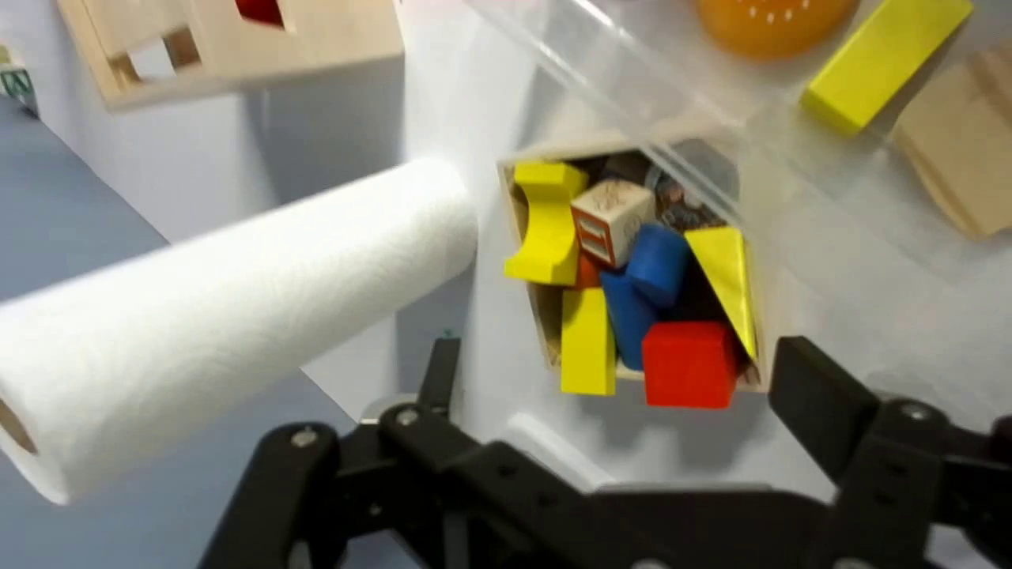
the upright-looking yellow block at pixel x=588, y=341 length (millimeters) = 61
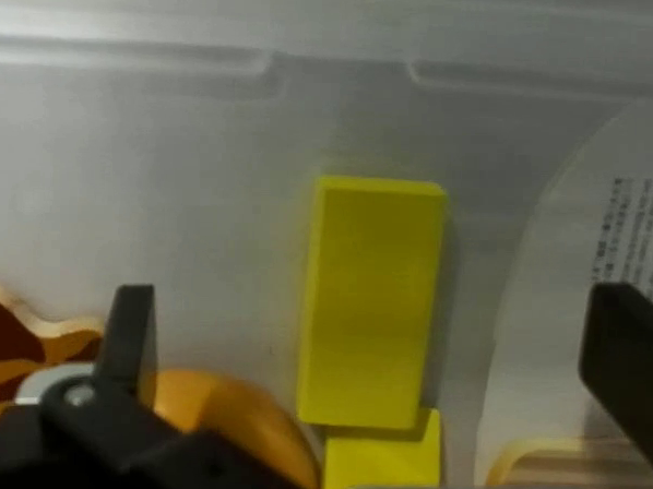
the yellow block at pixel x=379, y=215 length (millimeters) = 63
